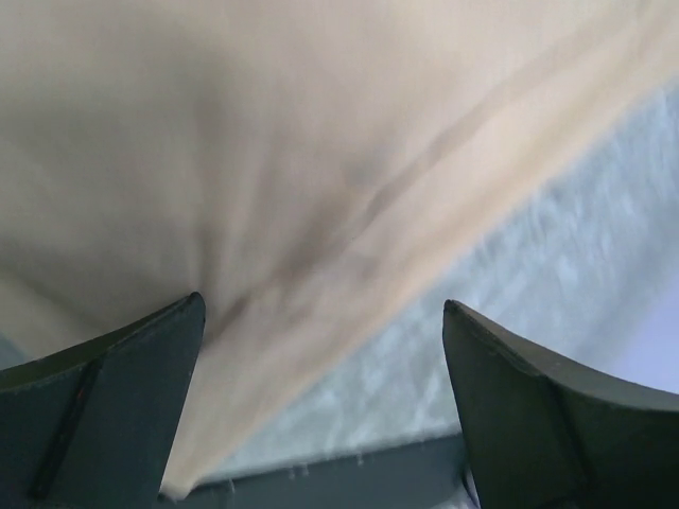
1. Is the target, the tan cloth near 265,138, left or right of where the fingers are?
Left, I think.
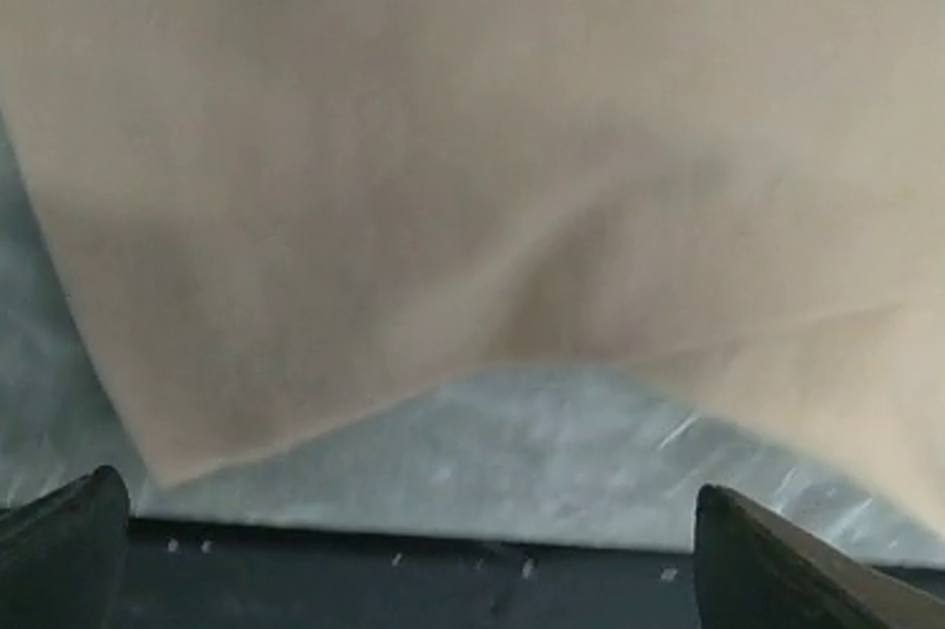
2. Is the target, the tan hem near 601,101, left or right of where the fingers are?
Right, I think.
